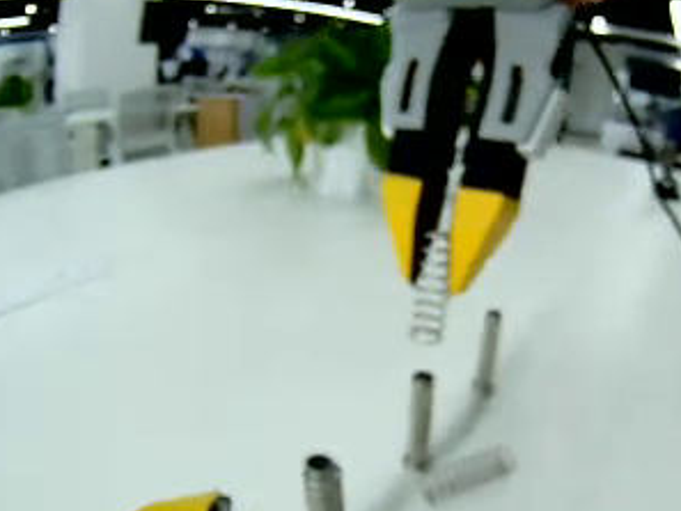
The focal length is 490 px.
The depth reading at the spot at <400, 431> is 27 centimetres.
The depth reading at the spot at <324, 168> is 78 centimetres.
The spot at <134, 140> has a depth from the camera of 291 centimetres.
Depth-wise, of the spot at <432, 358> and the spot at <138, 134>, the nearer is the spot at <432, 358>.
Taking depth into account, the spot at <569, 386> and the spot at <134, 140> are 313 centimetres apart.
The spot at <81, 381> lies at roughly 31 centimetres from the camera.
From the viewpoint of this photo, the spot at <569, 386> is 30 centimetres away.
